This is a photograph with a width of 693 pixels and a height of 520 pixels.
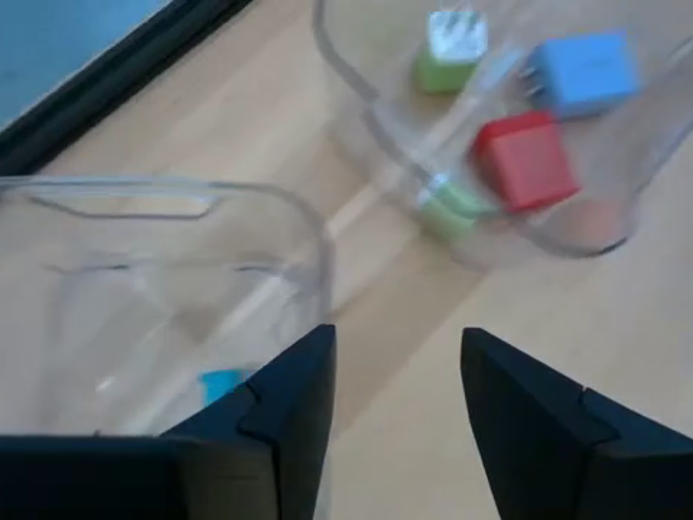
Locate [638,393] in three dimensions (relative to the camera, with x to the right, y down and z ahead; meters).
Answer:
(0.185, 0.085, 0.290)

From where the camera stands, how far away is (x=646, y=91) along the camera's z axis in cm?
33.1

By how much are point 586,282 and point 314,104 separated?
0.21 metres

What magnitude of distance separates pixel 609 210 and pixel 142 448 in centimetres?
34.0

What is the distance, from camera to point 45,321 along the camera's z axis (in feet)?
0.89

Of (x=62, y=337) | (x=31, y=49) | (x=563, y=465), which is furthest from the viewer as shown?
(x=31, y=49)

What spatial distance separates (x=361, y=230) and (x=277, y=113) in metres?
0.10

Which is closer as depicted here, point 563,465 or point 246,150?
point 563,465

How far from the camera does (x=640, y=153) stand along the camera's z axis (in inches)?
12.63

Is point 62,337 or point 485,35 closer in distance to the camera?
point 62,337

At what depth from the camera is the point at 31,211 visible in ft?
0.93

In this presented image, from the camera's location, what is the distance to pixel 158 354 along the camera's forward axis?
0.27m

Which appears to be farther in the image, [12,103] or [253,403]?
[12,103]

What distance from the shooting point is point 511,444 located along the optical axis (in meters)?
0.08

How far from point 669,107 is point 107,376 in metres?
0.41

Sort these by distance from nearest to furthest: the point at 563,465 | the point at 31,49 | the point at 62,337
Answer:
the point at 563,465 → the point at 62,337 → the point at 31,49

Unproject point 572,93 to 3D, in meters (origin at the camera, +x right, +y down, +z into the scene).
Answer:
(0.143, -0.105, 0.292)

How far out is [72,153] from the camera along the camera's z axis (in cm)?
29.1

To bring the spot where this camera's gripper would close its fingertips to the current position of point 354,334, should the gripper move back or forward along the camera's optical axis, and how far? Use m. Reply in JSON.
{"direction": "forward", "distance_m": 0.175}

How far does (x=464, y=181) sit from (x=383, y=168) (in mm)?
54

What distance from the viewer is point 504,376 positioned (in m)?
0.08

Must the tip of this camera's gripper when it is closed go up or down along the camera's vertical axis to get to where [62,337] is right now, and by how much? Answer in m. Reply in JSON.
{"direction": "down", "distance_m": 0.025}

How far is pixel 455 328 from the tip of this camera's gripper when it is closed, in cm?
19.0

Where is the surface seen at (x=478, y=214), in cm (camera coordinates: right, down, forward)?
(7.8, -2.7, 27.4)

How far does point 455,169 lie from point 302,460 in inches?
10.46

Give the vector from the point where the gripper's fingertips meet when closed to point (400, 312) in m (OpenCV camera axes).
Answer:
(0.022, 0.012, 0.179)

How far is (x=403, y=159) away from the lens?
1.009 feet
